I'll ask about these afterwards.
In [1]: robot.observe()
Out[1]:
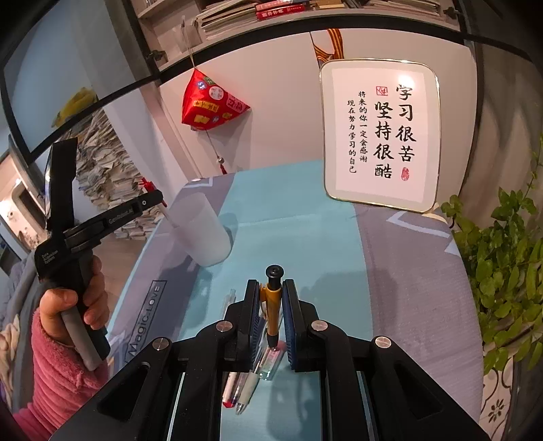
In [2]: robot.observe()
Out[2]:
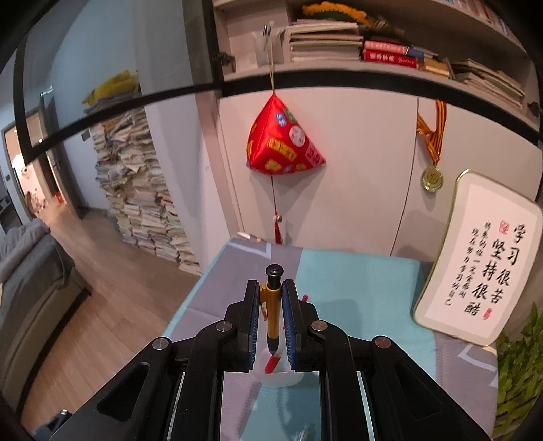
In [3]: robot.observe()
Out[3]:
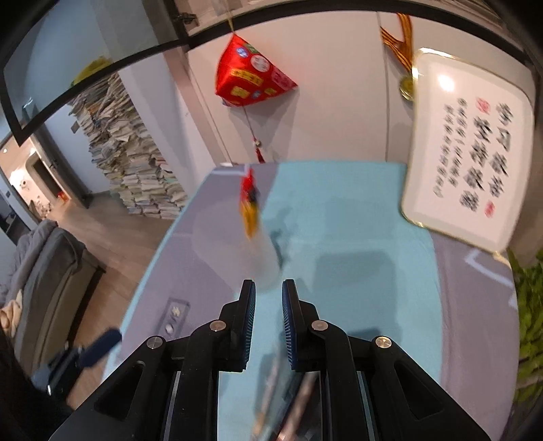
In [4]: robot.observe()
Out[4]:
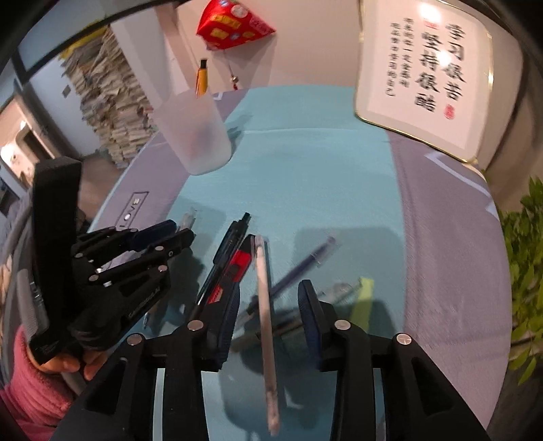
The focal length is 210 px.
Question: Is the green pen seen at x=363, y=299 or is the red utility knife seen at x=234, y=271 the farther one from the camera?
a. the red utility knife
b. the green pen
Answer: a.

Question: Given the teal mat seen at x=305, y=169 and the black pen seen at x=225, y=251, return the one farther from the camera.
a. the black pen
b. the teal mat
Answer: b.

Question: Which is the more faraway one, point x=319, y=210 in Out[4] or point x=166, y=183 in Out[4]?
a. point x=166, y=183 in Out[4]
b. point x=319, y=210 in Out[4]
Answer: a.

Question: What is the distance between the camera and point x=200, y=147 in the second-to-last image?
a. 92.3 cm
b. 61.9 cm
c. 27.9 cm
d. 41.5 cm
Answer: b.

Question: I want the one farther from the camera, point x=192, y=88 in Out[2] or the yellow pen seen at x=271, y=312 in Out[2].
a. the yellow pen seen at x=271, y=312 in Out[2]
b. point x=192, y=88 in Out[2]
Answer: b.

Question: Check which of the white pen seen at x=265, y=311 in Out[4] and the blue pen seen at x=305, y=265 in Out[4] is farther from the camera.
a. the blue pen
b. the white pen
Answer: a.

